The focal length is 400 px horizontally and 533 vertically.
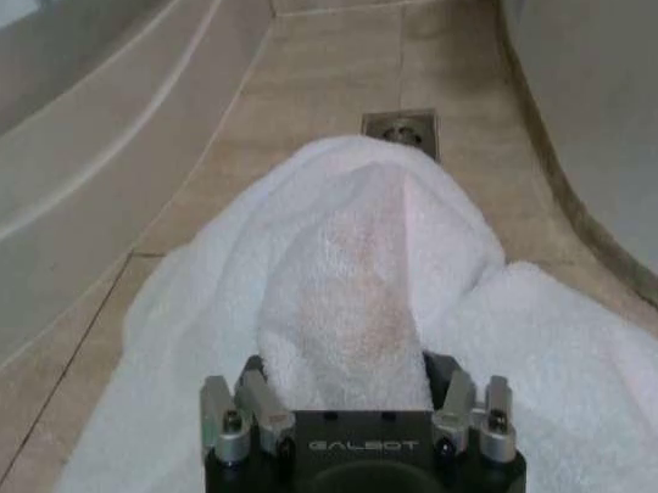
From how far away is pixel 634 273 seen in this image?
0.321 meters

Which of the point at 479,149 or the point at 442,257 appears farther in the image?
the point at 479,149

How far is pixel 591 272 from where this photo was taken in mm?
350

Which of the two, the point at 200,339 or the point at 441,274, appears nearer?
the point at 441,274

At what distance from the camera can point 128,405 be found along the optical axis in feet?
0.820

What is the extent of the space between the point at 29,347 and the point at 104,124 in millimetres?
189

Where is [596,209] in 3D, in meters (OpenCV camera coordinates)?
(0.229, -0.024, 0.336)

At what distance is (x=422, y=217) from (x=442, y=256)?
0.82 inches

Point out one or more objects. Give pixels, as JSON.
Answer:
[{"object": "towel", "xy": [352, 280]}]

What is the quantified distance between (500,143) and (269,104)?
342 mm

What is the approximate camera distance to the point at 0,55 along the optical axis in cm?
35.1

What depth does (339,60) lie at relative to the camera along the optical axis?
0.668 metres

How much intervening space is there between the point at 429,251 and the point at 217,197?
1.150 ft

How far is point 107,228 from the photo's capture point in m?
0.440

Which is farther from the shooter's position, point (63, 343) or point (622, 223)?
point (63, 343)

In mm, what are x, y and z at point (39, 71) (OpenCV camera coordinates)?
(-281, -128, 376)

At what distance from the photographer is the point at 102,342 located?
400 mm

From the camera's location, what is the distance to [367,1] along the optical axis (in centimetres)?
75.0
